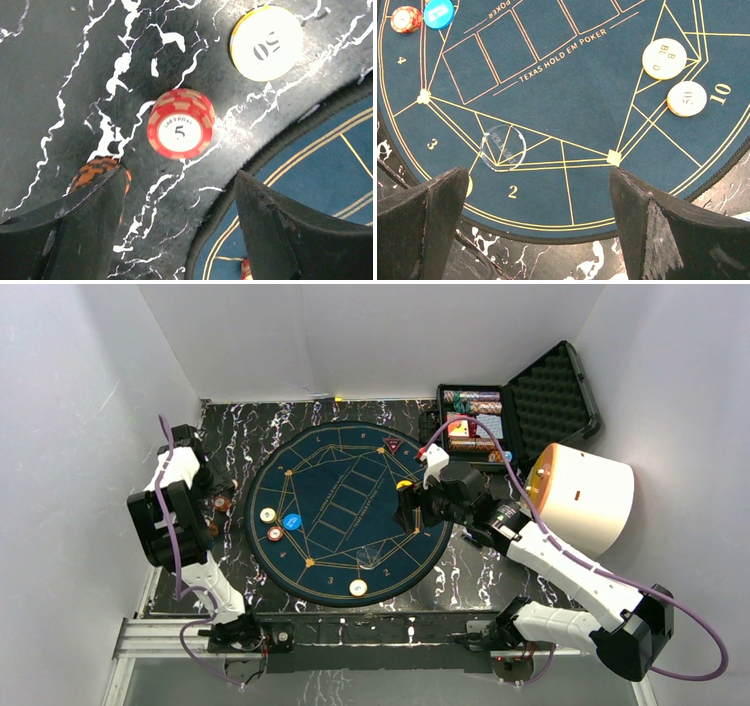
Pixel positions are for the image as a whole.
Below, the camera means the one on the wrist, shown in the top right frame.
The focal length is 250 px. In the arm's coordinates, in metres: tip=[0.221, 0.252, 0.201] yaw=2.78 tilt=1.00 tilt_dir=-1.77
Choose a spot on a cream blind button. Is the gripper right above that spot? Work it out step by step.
Cream blind button: at (665, 58)
Spot straight below the gripper: (576, 171)
Offset right in the picture ≈ 0.111 m
Offset up in the picture ≈ 0.135 m
Picture right, in the arm's axes = (cos(yaw), sin(yaw)) = (cos(2.78), sin(2.78)) = (-0.935, 0.354)
Picture up, in the arm's axes = (-sin(yaw), cos(yaw)) = (-0.354, -0.935)
Move = offset right * picture right + offset up * picture up = 0.111 * (-0.935, 0.354) + 0.135 * (-0.354, -0.935) = (-0.152, -0.087) m
New position = tip + move = (0.221, 0.252) + (-0.152, -0.087) = (0.069, 0.165) m
Length of the move = sqrt((-0.152)^2 + (-0.087)^2) = 0.175 m
Lined up (within 0.02 m)? 0.175 >= 0.02, so no
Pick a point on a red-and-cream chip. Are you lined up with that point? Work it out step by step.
Red-and-cream chip: at (407, 19)
Spot straight below the gripper: (576, 171)
Offset right in the picture ≈ -0.250 m
Offset up in the picture ≈ 0.229 m
Picture right, in the arm's axes = (cos(yaw), sin(yaw)) = (cos(2.78), sin(2.78)) = (-0.935, 0.354)
Picture up, in the arm's axes = (-sin(yaw), cos(yaw)) = (-0.354, -0.935)
Move = offset right * picture right + offset up * picture up = -0.250 * (-0.935, 0.354) + 0.229 * (-0.354, -0.935) = (0.153, -0.303) m
New position = tip + move = (0.221, 0.252) + (0.153, -0.303) = (0.374, -0.051) m
Length of the move = sqrt(0.153^2 + (-0.303)^2) = 0.339 m
Lined up (within 0.02 m)? 0.339 >= 0.02, so no
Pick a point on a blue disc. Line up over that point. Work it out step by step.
Blue disc: at (439, 12)
Spot straight below the gripper: (576, 171)
Offset right in the picture ≈ -0.200 m
Offset up in the picture ≈ 0.237 m
Picture right, in the arm's axes = (cos(yaw), sin(yaw)) = (cos(2.78), sin(2.78)) = (-0.935, 0.354)
Picture up, in the arm's axes = (-sin(yaw), cos(yaw)) = (-0.354, -0.935)
Move = offset right * picture right + offset up * picture up = -0.200 * (-0.935, 0.354) + 0.237 * (-0.354, -0.935) = (0.103, -0.292) m
New position = tip + move = (0.221, 0.252) + (0.103, -0.292) = (0.324, -0.040) m
Length of the move = sqrt(0.103^2 + (-0.292)^2) = 0.310 m
Lined up before the move (within 0.02 m)? 0.310 >= 0.02, so no
